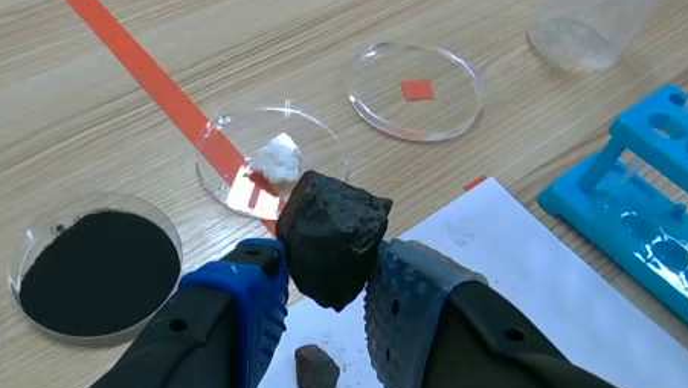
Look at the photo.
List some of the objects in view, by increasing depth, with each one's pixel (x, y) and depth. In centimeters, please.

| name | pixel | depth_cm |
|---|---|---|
| black powder | [106, 272] | 30.5 |
| white powder | [278, 161] | 33.9 |
| clear petri dish | [249, 129] | 36.9 |
| clear petri dish | [377, 75] | 40.2 |

